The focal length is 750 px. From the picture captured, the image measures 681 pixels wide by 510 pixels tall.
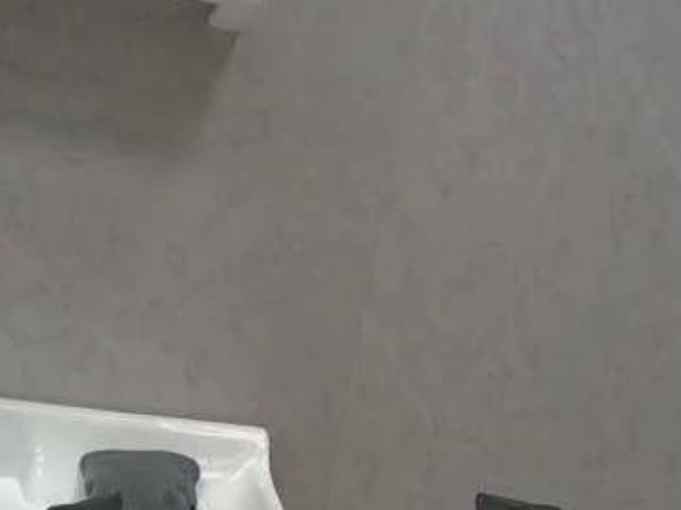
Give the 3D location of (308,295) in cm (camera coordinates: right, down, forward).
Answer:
(-3.2, 4.0, 71.9)

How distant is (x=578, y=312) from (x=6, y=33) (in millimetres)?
604

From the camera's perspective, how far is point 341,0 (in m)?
0.691

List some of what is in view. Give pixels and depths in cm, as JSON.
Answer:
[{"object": "towel", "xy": [152, 503], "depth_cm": 55.9}]

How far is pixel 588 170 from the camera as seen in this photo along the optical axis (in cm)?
77.2

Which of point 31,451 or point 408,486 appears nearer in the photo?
point 31,451

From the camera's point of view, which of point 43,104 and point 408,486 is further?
point 408,486

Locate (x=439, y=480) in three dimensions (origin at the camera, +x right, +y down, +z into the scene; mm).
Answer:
(103, 239, 778)

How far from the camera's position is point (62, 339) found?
65.8 cm

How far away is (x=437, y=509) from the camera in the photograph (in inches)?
30.77

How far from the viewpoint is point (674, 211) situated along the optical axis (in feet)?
2.629

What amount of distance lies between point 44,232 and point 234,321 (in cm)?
19.2

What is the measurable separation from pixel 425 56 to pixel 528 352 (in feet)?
1.028

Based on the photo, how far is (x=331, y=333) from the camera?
731 mm

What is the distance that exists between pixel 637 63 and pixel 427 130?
221 mm

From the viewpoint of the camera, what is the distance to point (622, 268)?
795 millimetres

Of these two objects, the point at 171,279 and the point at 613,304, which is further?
the point at 613,304

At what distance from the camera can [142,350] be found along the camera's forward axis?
26.81 inches
